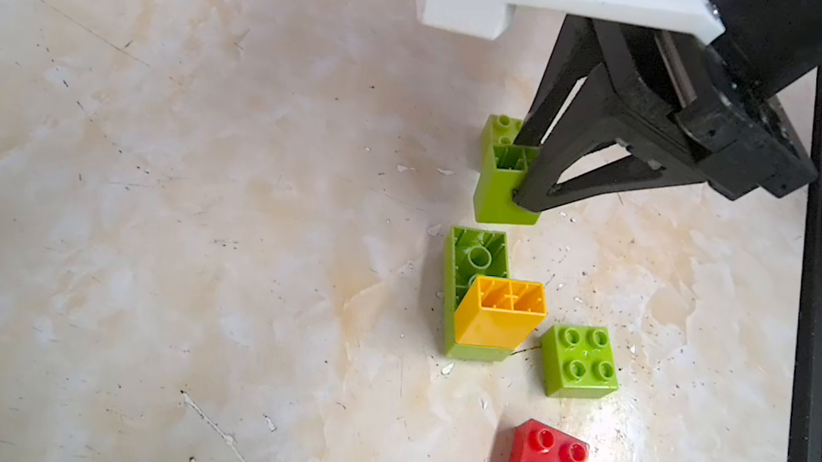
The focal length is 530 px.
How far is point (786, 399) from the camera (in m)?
0.317
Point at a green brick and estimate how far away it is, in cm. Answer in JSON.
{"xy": [575, 349], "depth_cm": 27.8}
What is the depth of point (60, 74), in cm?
30.2
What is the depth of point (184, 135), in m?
0.303
